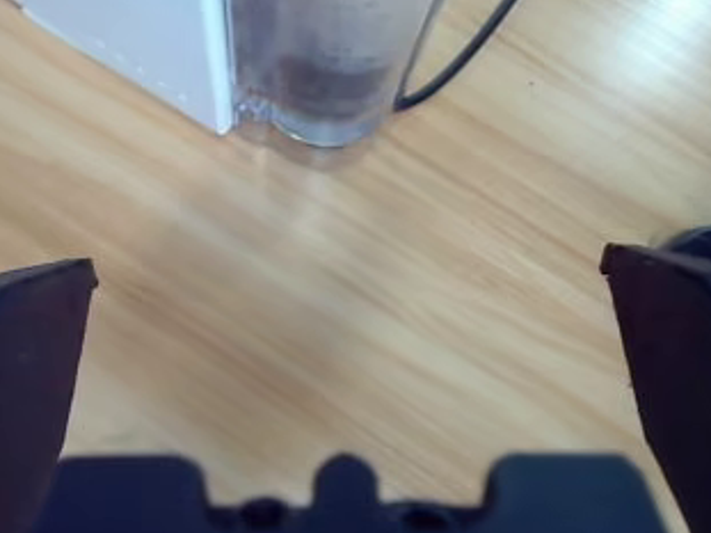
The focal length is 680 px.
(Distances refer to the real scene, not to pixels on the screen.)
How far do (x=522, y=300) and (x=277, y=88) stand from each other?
16.4 centimetres

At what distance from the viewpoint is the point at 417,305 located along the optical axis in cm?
34.6

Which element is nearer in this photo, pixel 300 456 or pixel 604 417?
pixel 300 456

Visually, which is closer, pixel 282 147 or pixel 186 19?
pixel 186 19

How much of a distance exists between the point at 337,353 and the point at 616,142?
201 millimetres

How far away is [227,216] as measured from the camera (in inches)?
13.59

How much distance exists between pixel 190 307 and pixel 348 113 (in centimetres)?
11.9

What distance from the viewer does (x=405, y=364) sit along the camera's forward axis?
336mm

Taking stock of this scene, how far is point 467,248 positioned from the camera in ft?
1.179

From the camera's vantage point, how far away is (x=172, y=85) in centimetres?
33.5

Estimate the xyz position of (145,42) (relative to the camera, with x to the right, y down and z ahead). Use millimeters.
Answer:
(-95, -101, 310)

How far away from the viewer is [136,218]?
33.8 centimetres

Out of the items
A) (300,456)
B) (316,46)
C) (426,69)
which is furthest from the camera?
(426,69)

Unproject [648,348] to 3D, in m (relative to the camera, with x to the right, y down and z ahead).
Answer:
(0.047, 0.013, 0.109)

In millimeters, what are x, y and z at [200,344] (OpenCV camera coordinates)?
(-75, 38, 325)

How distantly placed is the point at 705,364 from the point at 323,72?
0.707 ft

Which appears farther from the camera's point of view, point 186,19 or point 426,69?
point 426,69

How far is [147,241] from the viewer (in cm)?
33.5

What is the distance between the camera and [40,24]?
1.177 feet

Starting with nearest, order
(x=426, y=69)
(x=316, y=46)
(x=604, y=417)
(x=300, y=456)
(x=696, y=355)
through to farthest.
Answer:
(x=696, y=355) < (x=316, y=46) < (x=300, y=456) < (x=604, y=417) < (x=426, y=69)

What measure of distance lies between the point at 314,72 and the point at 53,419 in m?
0.207

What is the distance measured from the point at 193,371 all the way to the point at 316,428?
65 mm

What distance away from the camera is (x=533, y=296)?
1.172 feet
